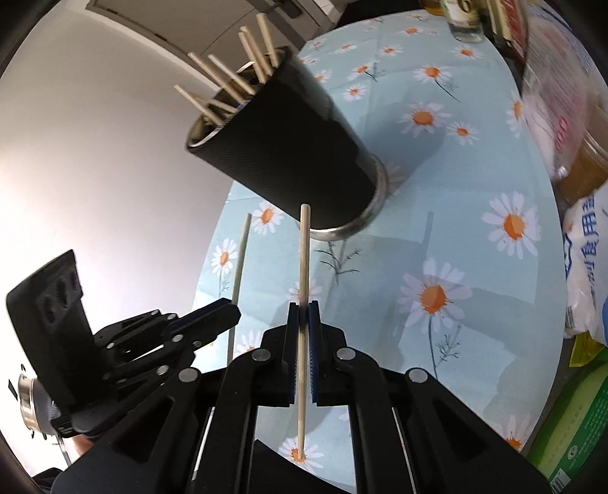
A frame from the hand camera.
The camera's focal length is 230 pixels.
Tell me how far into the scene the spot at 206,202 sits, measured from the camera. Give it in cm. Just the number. 143.3
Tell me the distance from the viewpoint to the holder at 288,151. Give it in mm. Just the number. 143
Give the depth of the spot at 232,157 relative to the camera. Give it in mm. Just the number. 139
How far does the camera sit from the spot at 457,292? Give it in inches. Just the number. 6.1
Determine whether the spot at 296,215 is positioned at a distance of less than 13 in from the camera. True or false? True
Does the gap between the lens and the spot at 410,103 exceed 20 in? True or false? False
